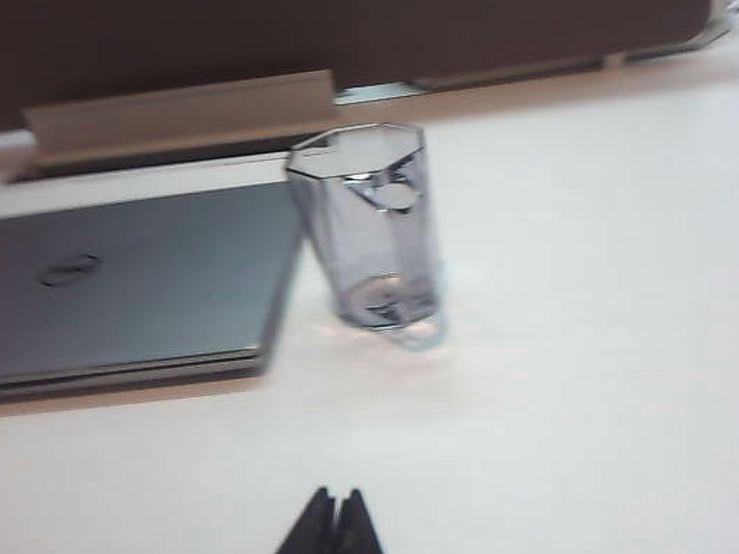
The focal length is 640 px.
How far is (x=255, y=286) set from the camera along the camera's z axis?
1.345 ft

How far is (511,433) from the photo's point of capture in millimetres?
296

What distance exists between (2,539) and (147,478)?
6.6 centimetres

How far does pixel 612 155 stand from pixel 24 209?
0.56m

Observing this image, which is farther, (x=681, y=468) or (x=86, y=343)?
(x=86, y=343)

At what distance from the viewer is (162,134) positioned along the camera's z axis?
766mm

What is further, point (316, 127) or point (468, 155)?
point (316, 127)

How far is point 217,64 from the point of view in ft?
2.45

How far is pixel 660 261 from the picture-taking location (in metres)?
0.39

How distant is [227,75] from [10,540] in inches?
22.62

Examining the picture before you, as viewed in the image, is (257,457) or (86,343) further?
(86,343)

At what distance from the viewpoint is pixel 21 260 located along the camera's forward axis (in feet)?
1.65

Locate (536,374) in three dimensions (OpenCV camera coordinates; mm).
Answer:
(86, 50, 325)

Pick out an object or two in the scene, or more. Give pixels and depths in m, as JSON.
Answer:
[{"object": "white counter", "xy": [618, 354], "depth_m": 0.326}, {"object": "closed silver-grey laptop", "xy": [112, 286], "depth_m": 0.442}]

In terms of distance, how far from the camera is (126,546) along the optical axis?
0.28 m

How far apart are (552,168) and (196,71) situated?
445 mm

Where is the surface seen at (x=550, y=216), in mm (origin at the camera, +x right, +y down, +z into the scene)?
(132, -44, 460)

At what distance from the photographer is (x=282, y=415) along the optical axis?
13.20 inches
